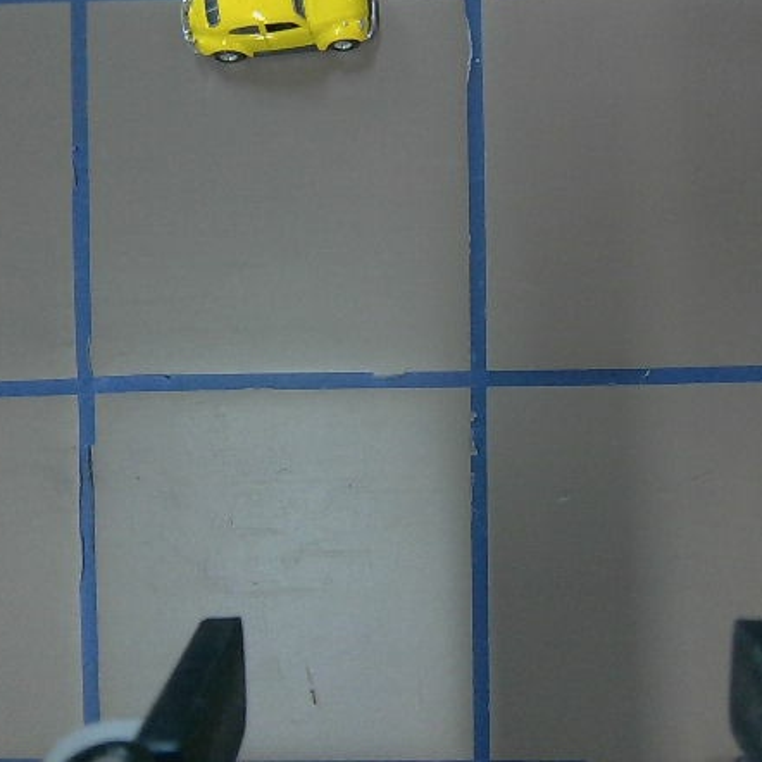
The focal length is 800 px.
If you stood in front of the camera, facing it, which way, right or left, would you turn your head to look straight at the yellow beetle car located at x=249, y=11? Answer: right
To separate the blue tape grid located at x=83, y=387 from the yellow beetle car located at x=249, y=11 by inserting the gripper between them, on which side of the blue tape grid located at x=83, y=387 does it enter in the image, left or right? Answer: right
